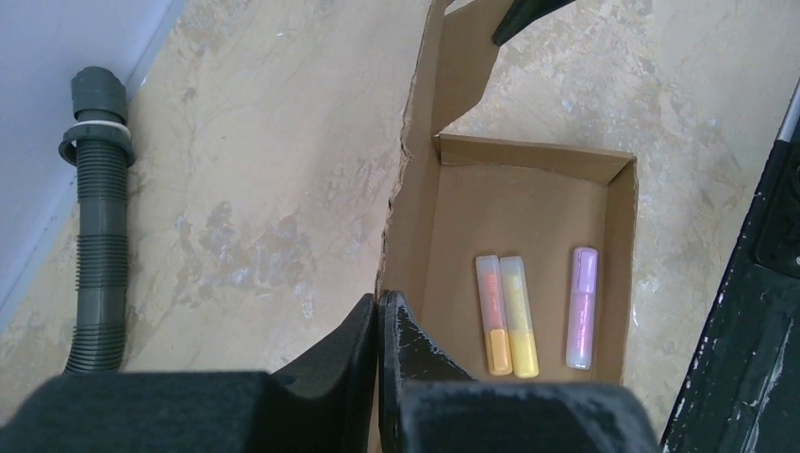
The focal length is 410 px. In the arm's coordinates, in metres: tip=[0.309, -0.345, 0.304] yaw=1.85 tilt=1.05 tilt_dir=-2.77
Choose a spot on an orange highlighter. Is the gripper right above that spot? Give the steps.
Orange highlighter: at (487, 263)
Going straight down, the gripper lands at: (436, 307)
Gap right in the image ≈ 0.053 m
Gap up in the image ≈ 0.044 m
Image right, in the arm's axes = (cos(yaw), sin(yaw)) = (cos(1.85), sin(1.85)) = (-0.276, 0.961)
Image up, in the arm's axes = (-sin(yaw), cos(yaw)) = (-0.961, -0.276)
Move = gap right · image right + gap up · image up = 0.053 · (-0.276, 0.961) + 0.044 · (-0.961, -0.276) = (-0.057, 0.039) m
Target = tip + move = (0.309, -0.345) + (-0.057, 0.039) = (0.252, -0.306) m
Length of the move = √((-0.057)² + 0.039²) = 0.069 m
Lined up (within 0.02 m)? 0.069 ≥ 0.02, so no
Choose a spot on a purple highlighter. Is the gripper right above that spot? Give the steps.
Purple highlighter: at (584, 255)
Going straight down, the gripper lands at: (436, 307)
Gap right in the image ≈ 0.149 m
Gap up in the image ≈ 0.051 m
Image right, in the arm's axes = (cos(yaw), sin(yaw)) = (cos(1.85), sin(1.85)) = (-0.276, 0.961)
Image up, in the arm's axes = (-sin(yaw), cos(yaw)) = (-0.961, -0.276)
Move = gap right · image right + gap up · image up = 0.149 · (-0.276, 0.961) + 0.051 · (-0.961, -0.276) = (-0.090, 0.129) m
Target = tip + move = (0.309, -0.345) + (-0.090, 0.129) = (0.219, -0.216) m
Length of the move = √((-0.090)² + 0.129²) = 0.157 m
Lined up (within 0.02 m)? 0.157 ≥ 0.02, so no
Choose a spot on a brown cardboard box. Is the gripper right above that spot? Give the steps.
Brown cardboard box: at (531, 200)
Going straight down, the gripper lands at: (436, 307)
Gap right in the image ≈ 0.103 m
Gap up in the image ≈ 0.112 m
Image right, in the arm's axes = (cos(yaw), sin(yaw)) = (cos(1.85), sin(1.85)) = (-0.276, 0.961)
Image up, in the arm's axes = (-sin(yaw), cos(yaw)) = (-0.961, -0.276)
Move = gap right · image right + gap up · image up = 0.103 · (-0.276, 0.961) + 0.112 · (-0.961, -0.276) = (-0.136, 0.068) m
Target = tip + move = (0.309, -0.345) + (-0.136, 0.068) = (0.173, -0.277) m
Length of the move = √((-0.136)² + 0.068²) = 0.152 m
Lined up (within 0.02 m)? 0.152 ≥ 0.02, so no
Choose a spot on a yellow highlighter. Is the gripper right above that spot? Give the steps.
Yellow highlighter: at (512, 269)
Going straight down, the gripper lands at: (436, 307)
Gap right in the image ≈ 0.080 m
Gap up in the image ≈ 0.039 m
Image right, in the arm's axes = (cos(yaw), sin(yaw)) = (cos(1.85), sin(1.85)) = (-0.276, 0.961)
Image up, in the arm's axes = (-sin(yaw), cos(yaw)) = (-0.961, -0.276)
Move = gap right · image right + gap up · image up = 0.080 · (-0.276, 0.961) + 0.039 · (-0.961, -0.276) = (-0.060, 0.066) m
Target = tip + move = (0.309, -0.345) + (-0.060, 0.066) = (0.249, -0.279) m
Length of the move = √((-0.060)² + 0.066²) = 0.089 m
Lined up (within 0.02 m)? 0.089 ≥ 0.02, so no
